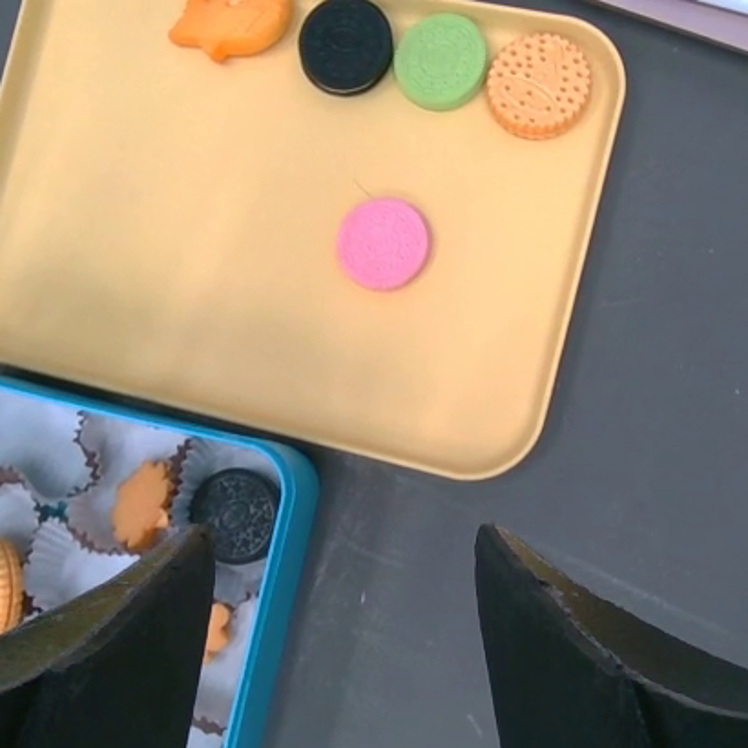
For the pink cookie at 384,238 and the orange cookie at 540,77, the object closer to the fingertips of the gripper is the pink cookie.
To reach the orange cookie at 540,77, the tray at 165,192 would have to move horizontally in the image, toward the right.
The side of the image the black cookie at 347,37 must move toward to reach the tray at 165,192 is the left.
Sliding the black cookie at 347,37 over to the tray at 165,192 would move it in the image in this vertical direction: down.
